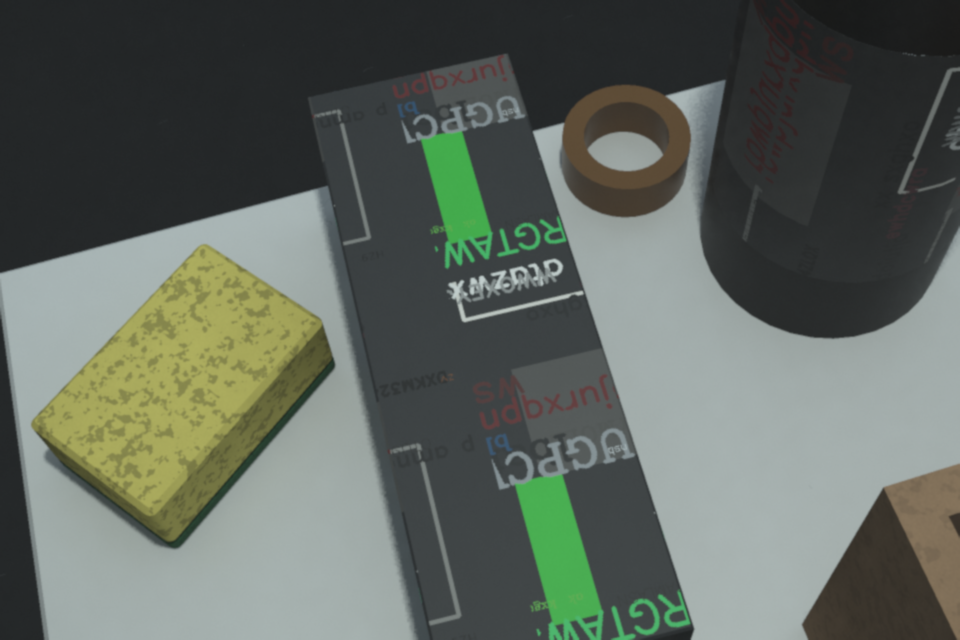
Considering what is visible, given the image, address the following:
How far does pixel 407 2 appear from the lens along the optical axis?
1427mm

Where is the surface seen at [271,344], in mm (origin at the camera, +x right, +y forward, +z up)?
(-70, 447, -8)

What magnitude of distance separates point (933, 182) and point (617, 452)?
12.3 cm

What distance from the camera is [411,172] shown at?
0.434 metres

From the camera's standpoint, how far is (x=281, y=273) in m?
0.500

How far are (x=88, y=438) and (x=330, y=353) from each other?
87mm

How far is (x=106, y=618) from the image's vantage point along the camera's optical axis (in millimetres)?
440

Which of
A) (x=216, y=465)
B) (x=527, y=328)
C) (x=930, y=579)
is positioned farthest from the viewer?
(x=216, y=465)

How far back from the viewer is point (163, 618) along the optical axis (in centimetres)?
43.9

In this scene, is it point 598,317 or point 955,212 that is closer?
point 955,212

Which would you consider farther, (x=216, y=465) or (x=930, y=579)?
(x=216, y=465)

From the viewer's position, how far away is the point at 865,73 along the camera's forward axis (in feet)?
1.156

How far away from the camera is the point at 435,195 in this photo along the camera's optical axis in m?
0.429

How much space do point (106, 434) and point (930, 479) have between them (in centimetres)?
25.6

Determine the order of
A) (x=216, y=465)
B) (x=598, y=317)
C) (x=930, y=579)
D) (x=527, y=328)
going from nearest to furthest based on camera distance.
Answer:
(x=930, y=579) → (x=527, y=328) → (x=216, y=465) → (x=598, y=317)

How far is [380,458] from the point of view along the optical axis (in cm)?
46.2

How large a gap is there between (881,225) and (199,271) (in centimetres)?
22.7

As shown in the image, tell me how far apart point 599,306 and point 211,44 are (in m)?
1.022

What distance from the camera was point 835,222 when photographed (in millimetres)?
413

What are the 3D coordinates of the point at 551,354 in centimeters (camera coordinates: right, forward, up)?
(2.1, 40.0, -1.0)

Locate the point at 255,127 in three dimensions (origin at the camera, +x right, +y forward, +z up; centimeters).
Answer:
(-22.9, 135.6, 19.6)

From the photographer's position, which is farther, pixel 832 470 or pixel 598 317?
pixel 598 317

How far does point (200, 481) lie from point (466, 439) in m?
0.102
